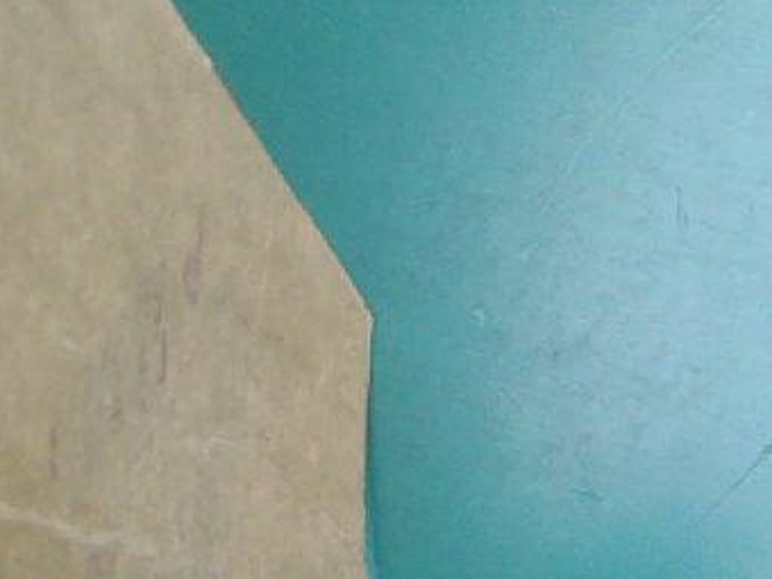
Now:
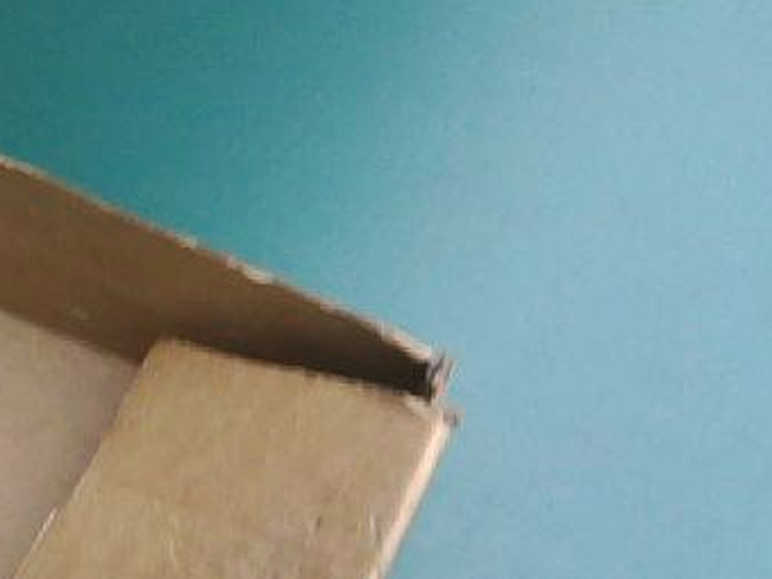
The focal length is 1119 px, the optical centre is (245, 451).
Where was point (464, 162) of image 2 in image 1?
out of view
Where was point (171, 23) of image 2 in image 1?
out of view
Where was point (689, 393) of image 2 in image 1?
out of view
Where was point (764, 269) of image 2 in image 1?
out of view
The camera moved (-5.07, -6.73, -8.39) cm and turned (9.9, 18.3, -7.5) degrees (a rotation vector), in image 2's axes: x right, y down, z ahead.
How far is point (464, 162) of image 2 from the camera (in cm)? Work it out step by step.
Match in image 1: out of view, so can't triangulate
Depth by eye ≈ 39.9 cm
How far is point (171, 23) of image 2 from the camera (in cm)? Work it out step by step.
Match in image 1: out of view, so can't triangulate
Depth by eye ≈ 41.2 cm
